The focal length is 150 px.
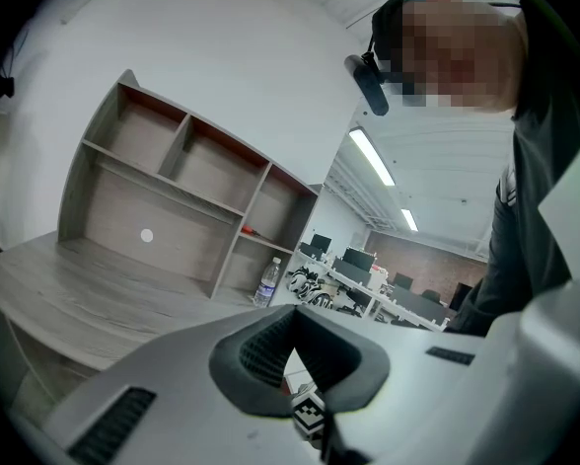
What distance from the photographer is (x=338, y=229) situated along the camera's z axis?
4.591m

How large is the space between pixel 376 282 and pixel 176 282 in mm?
2557

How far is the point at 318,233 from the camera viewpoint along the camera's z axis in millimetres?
4268

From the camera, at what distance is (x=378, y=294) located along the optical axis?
6.430 feet

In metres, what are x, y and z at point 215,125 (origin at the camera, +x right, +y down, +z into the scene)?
(-0.228, -0.326, 0.374)

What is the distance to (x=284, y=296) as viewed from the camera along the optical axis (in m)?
2.494

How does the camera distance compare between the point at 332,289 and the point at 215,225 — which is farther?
the point at 332,289

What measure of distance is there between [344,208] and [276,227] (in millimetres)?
4313

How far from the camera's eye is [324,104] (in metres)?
0.671

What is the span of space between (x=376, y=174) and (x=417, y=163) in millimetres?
900

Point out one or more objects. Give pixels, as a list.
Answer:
- water bottle (265, 280)

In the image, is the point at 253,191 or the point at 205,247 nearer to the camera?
the point at 253,191

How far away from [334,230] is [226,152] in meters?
4.335

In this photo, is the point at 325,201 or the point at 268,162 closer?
the point at 268,162

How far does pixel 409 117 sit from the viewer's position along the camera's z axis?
1.243 metres

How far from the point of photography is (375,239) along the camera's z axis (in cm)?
488.8

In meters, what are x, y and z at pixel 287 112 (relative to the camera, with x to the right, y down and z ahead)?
(-0.014, -0.557, 0.582)

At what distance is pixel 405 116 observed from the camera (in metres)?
1.265
